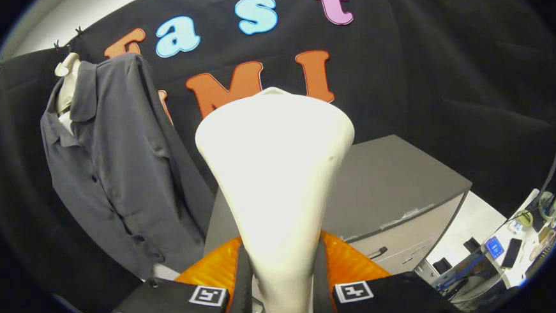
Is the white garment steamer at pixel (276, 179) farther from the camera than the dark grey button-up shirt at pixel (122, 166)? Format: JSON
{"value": false}
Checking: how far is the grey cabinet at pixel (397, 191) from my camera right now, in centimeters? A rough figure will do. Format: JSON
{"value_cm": 39}
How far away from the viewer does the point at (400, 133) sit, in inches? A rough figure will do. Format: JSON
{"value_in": 47}
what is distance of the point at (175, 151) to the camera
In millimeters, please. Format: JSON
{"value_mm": 387}
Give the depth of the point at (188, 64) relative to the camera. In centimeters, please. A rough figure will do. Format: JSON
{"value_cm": 88}
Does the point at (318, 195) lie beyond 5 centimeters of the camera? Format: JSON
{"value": true}
